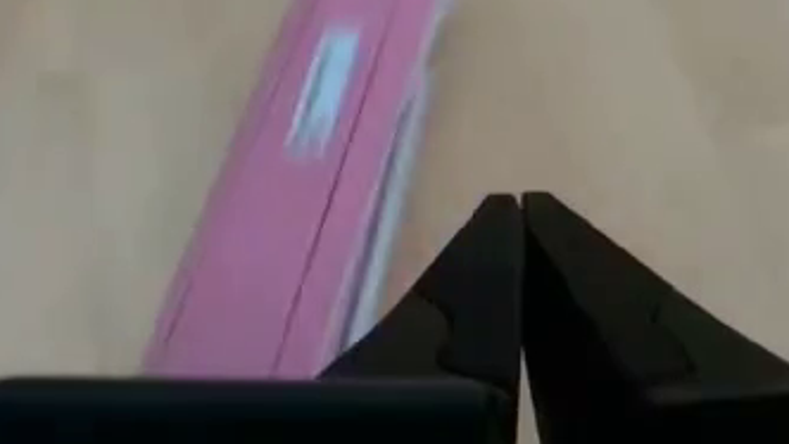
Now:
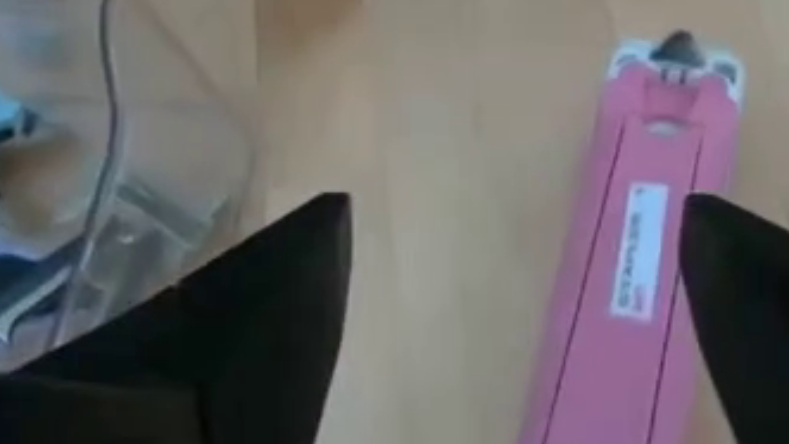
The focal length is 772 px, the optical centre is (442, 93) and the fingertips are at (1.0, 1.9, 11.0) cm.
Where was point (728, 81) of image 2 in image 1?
out of view
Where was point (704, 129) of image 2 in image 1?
out of view
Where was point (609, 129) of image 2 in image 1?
out of view
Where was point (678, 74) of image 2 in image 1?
out of view
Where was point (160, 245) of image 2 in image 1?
out of view
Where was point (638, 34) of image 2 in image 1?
out of view
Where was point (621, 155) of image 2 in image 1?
[317, 10]
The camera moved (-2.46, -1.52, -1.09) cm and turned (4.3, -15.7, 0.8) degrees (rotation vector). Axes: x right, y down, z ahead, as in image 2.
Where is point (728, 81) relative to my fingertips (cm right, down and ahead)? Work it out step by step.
In image 1: out of view, so can't triangulate
Estimated depth ≈ 22.5 cm
Right of the camera = (x − centre x) × depth / focal length = (728 − 442) × 22.5 / 772 = 8.3 cm
Down from the camera = (y − centre y) × depth / focal length = (81 − 93) × 22.5 / 772 = -0.3 cm
Offset = (right, down, depth) − fingertips = (8.3, -0.3, 22.5) − (1.0, 1.9, 11.0) = (7.3, -2.2, 11.5) cm
Would closing now pinch that exact spot? no
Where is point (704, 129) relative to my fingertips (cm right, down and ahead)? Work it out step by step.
In image 1: out of view, so can't triangulate
Estimated depth ≈ 22.0 cm
Right of the camera = (x − centre x) × depth / focal length = (704 − 442) × 22.0 / 772 = 7.5 cm
Down from the camera = (y − centre y) × depth / focal length = (129 − 93) × 22.0 / 772 = 1.0 cm
Offset = (right, down, depth) − fingertips = (7.5, 1.0, 22.0) − (1.0, 1.9, 11.0) = (6.5, -0.9, 11.0) cm
Would closing now pinch that exact spot? no
